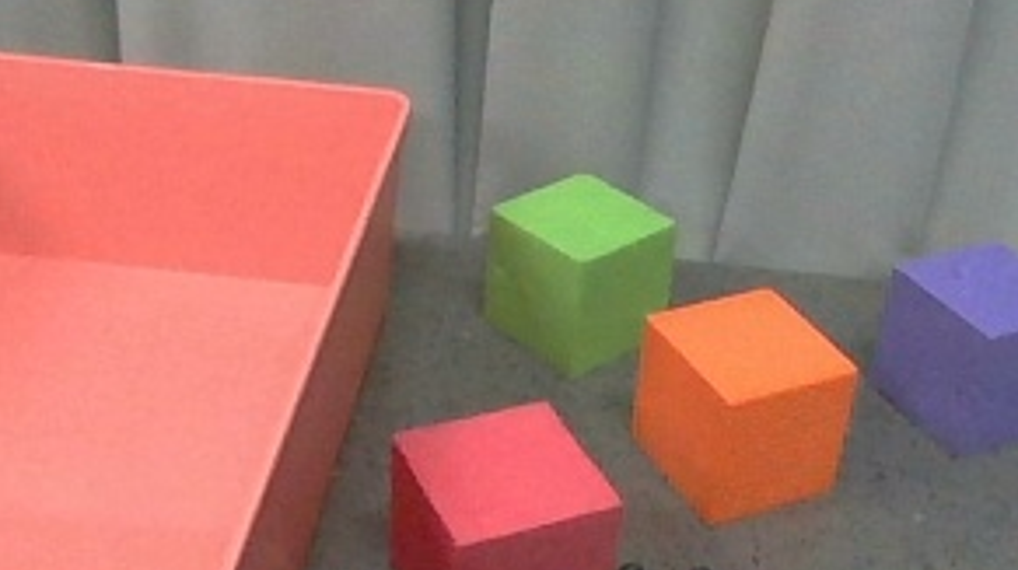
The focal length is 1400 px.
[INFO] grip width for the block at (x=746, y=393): 9.4 cm.
